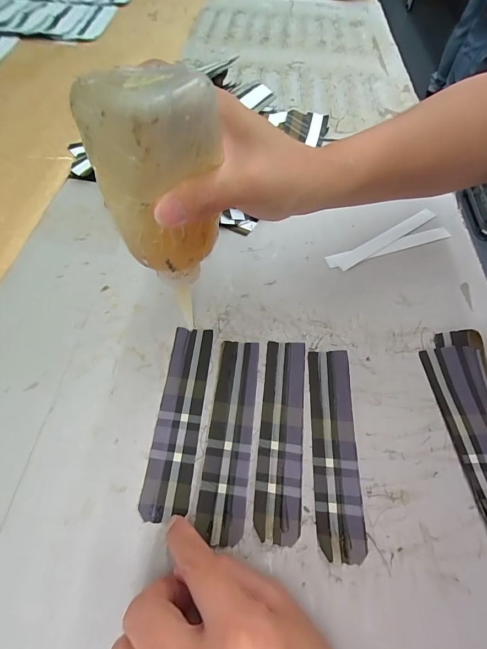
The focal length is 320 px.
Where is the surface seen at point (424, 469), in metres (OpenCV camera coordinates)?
(0.126, 0.101, 0.225)

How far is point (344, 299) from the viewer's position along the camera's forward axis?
0.982ft

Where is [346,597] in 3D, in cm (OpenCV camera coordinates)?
(6.0, 15.9, 18.7)

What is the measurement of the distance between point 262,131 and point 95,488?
0.247 metres

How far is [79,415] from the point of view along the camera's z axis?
237 mm

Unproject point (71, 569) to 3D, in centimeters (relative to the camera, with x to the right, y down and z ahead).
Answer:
(-10.3, 14.7, 19.3)

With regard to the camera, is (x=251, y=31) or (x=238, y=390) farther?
(x=251, y=31)

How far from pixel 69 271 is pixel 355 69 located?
57.9cm

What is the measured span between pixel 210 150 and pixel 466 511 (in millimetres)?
271

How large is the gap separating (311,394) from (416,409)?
0.263ft

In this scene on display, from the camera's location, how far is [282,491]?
0.711ft

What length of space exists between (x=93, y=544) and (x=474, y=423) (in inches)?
10.73

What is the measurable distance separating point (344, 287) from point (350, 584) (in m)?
0.225

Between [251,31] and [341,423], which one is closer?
[341,423]

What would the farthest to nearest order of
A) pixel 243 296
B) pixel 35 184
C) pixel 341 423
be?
pixel 35 184 > pixel 243 296 > pixel 341 423

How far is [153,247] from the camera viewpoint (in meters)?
0.181

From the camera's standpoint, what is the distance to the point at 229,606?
14.5 centimetres

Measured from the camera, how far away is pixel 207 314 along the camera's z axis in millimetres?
287

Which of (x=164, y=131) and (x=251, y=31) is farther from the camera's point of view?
(x=251, y=31)

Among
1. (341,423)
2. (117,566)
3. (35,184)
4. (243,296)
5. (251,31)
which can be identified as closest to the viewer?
(117,566)

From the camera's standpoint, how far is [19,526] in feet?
0.655

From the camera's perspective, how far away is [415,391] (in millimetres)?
254

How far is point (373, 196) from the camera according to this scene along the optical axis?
0.827ft
